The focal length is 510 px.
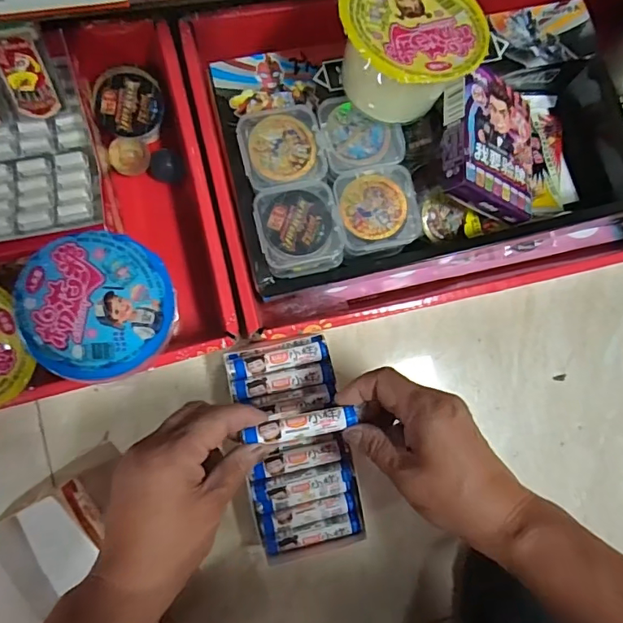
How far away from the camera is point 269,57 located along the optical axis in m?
0.36

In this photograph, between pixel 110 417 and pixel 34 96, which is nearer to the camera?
pixel 34 96

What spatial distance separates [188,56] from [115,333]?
0.638 ft

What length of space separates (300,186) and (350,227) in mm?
44

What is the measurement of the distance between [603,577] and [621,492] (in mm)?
273

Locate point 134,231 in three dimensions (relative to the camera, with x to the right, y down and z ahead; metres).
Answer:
(-0.137, -0.062, 0.394)

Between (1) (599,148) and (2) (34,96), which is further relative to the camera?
(1) (599,148)

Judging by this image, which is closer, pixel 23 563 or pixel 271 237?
pixel 271 237

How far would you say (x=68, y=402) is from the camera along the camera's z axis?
0.42 meters

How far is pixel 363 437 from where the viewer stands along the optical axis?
33.6 cm

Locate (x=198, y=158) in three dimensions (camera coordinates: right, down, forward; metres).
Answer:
(-0.077, -0.105, 0.346)

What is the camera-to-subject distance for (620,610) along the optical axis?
0.25 meters

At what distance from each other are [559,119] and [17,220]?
420 mm

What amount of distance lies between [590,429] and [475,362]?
133mm

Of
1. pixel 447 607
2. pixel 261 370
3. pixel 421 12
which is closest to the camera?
pixel 421 12

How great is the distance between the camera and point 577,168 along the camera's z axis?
0.42 meters

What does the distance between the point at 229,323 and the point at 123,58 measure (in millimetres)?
214

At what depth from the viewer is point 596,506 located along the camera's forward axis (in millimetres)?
475

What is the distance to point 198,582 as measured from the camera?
1.376ft

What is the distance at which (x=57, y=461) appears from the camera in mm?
420

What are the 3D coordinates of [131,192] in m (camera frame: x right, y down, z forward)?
(-0.139, -0.092, 0.394)

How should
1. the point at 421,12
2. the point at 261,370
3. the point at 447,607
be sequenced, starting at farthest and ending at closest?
1. the point at 447,607
2. the point at 261,370
3. the point at 421,12

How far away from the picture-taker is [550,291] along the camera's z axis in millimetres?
487
